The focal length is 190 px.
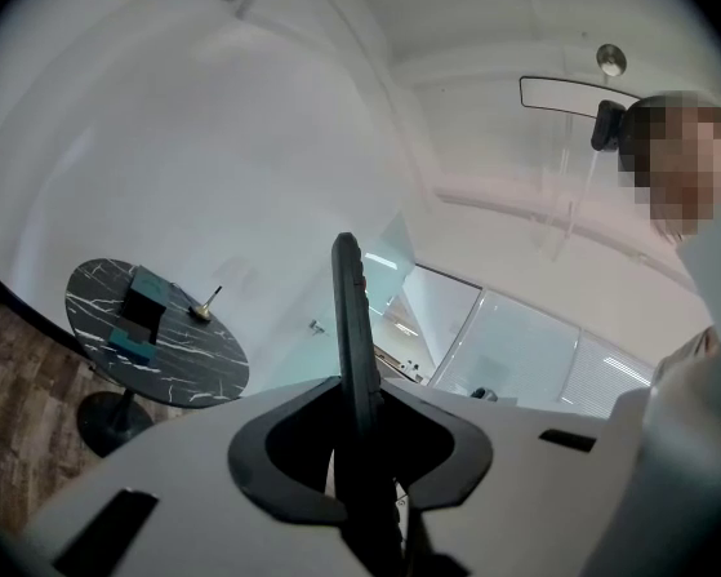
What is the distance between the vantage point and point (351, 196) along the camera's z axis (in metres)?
1.40

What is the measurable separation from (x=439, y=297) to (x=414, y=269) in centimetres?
52.3

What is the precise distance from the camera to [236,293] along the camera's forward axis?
1.08 metres

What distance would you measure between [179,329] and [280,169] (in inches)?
38.49

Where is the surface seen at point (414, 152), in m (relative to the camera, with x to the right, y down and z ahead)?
(0.621, -1.517, 1.873)

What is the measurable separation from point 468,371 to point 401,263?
1258 mm

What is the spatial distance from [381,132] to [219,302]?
191.3 cm

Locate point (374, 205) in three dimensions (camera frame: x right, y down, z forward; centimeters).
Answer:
(12.6, -71.8, 160.3)

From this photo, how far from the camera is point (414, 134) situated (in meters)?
1.75

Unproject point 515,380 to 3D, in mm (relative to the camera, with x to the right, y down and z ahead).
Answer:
(1325, 794, 1344)

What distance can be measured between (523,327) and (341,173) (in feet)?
6.68

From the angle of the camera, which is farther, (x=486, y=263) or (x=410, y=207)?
(x=410, y=207)

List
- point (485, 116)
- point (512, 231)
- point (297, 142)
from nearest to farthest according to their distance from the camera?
point (297, 142) < point (485, 116) < point (512, 231)

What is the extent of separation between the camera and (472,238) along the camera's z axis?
7.198 ft

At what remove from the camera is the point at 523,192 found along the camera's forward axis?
1.68 metres

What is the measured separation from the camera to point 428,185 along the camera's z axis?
227.4 cm

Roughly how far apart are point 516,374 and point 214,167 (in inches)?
100.88

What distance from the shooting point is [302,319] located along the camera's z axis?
4.994 ft

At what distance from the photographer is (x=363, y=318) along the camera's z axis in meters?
0.10

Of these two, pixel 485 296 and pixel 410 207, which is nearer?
pixel 485 296

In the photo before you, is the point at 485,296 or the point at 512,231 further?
the point at 512,231

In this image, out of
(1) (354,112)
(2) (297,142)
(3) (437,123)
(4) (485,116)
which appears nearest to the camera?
(2) (297,142)

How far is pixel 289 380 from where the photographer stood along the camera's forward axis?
5.063 feet
